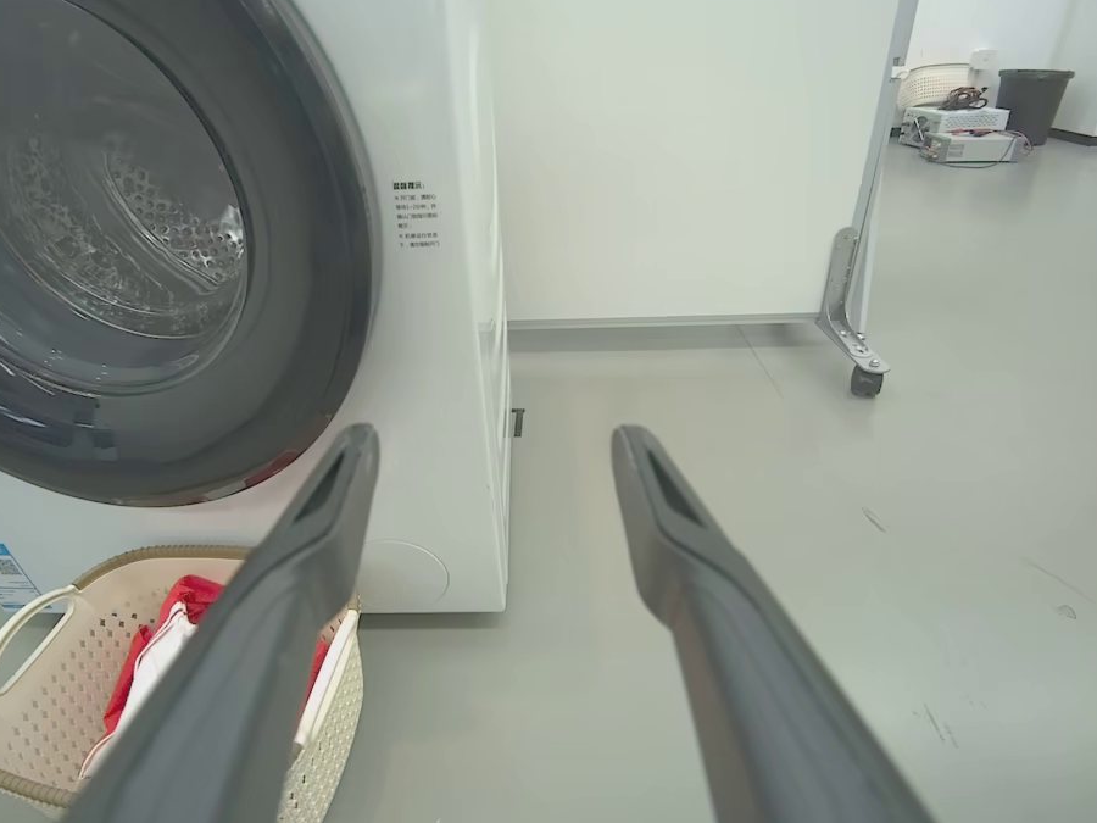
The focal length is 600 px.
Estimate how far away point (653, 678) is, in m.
0.58
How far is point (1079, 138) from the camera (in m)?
2.56
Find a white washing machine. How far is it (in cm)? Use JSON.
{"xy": [89, 192], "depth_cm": 45.7}
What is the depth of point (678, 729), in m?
0.54
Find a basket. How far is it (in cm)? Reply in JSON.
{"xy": [24, 722], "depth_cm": 48.2}
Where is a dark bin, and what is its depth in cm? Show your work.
Position in the image: (1033, 88)
Opposite edges: (997, 104), (1059, 108)
Apparent size = sqrt((1059 - 997)^2 + (108 - 104)^2) = 62 px
True size ≈ 27.5 cm
Depth = focal length * true size / apparent size = 600 * 27.5 / 62 = 266.1 cm
